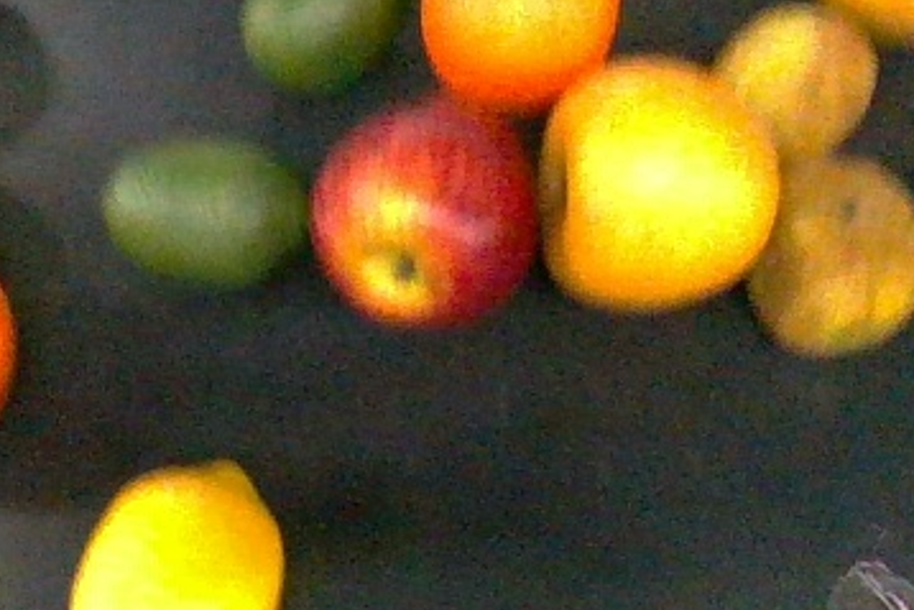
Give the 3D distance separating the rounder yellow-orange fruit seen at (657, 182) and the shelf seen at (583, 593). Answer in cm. 14.0 cm
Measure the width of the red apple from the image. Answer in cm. 7.9 cm
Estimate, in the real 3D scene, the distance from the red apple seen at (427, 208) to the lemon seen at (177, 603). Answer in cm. 15.4 cm
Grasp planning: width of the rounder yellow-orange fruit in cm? 8.0 cm
